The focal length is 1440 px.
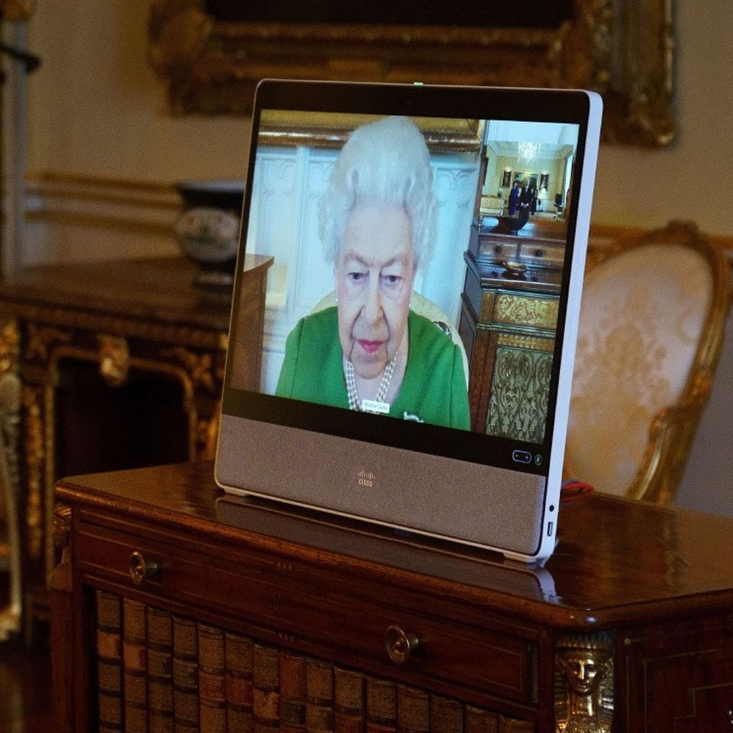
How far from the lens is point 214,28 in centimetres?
397

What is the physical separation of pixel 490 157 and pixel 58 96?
3.20 meters

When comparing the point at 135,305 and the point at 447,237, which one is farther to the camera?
the point at 135,305

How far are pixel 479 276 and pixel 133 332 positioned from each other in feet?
5.85

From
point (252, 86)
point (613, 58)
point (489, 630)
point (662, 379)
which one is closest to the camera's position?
point (489, 630)

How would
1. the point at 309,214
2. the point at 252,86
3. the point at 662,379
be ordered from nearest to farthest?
1. the point at 309,214
2. the point at 662,379
3. the point at 252,86

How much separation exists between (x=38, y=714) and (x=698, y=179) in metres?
1.98

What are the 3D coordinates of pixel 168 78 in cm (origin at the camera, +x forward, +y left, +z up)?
(420, 58, 84)

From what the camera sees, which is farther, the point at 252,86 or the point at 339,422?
the point at 252,86

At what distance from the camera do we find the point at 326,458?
75.6 inches

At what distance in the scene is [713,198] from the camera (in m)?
3.19

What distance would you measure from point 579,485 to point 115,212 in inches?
112

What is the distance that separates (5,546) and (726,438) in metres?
2.33

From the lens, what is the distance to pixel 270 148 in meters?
2.01

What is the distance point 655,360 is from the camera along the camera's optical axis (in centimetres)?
279

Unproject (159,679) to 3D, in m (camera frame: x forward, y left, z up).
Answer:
(2.03, 0.29, -0.44)

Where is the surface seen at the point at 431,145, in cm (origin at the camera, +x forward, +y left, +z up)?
(182, -8, 28)

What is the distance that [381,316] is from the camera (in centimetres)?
187

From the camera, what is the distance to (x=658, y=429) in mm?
2729

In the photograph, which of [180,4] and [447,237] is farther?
[180,4]

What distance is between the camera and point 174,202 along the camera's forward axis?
4352 mm

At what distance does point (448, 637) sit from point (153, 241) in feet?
9.70

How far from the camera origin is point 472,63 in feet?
11.6
